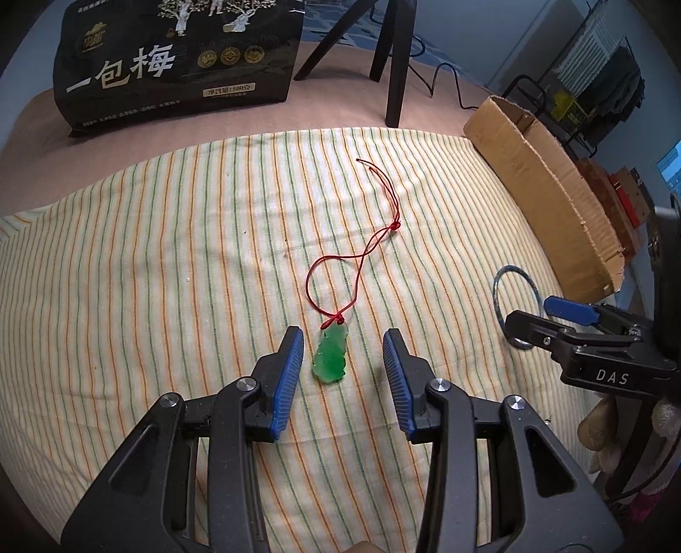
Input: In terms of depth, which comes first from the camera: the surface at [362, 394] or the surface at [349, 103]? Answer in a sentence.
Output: In this photo, of the surface at [362, 394] and the surface at [349, 103], the one closer to the camera is the surface at [362, 394].
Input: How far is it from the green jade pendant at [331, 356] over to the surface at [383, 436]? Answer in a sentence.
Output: The real-world distance between the green jade pendant at [331, 356] and the surface at [383, 436] is approximately 53 mm.
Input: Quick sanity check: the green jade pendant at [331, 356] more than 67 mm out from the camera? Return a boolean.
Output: true
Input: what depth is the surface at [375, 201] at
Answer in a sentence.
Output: From the lens, the surface at [375, 201] is about 177 mm away.
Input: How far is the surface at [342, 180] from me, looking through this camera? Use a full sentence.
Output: The distance between the camera and the surface at [342, 180] comes out to 177 mm.
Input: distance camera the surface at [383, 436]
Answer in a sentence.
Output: Relative to the camera, the surface at [383, 436] sits at a depth of 116 mm.
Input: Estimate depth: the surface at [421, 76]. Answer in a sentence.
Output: In this image, the depth of the surface at [421, 76] is roughly 341 mm.
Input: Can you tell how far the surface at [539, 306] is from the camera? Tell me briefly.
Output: The depth of the surface at [539, 306] is 187 mm.
